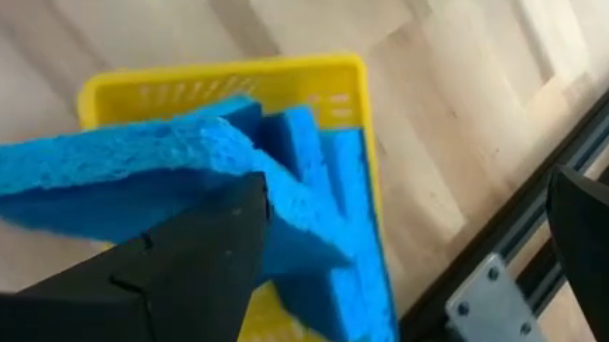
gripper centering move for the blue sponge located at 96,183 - 0.071 meters left and 0.007 meters up
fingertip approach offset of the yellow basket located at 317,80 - 0.103 meters
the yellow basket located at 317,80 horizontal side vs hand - left
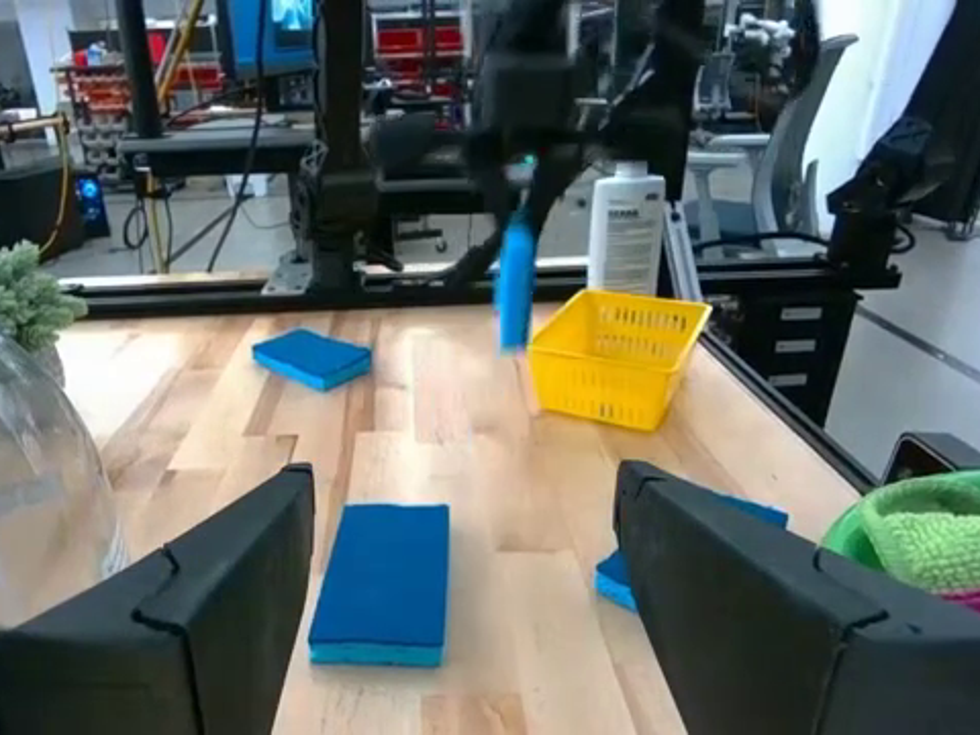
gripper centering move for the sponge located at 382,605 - 0.023 meters left and 0.163 meters down
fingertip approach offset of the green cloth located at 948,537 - 0.031 meters
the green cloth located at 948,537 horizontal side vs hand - right
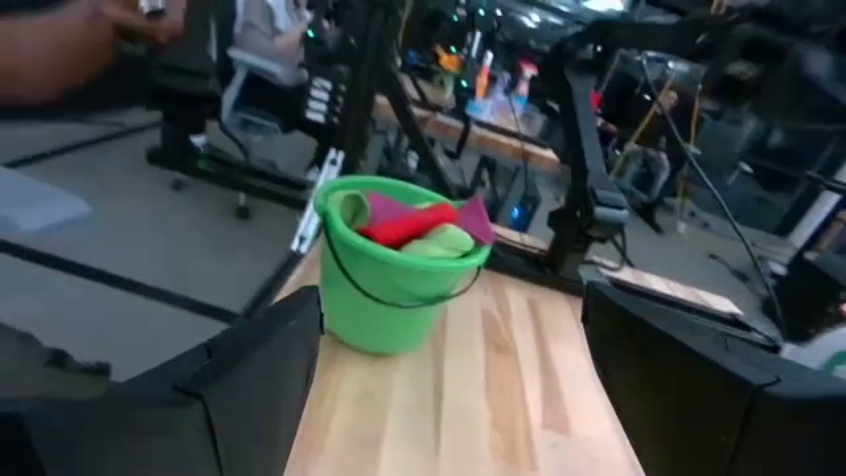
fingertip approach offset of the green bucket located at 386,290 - 0.219 meters
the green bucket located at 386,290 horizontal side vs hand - left
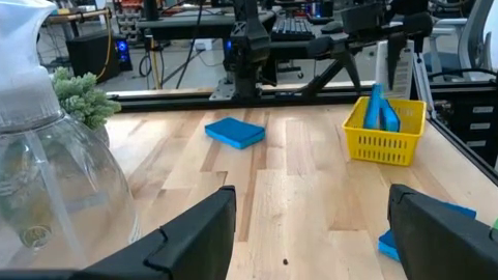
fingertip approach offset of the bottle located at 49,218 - 0.045 meters
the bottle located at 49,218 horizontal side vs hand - left
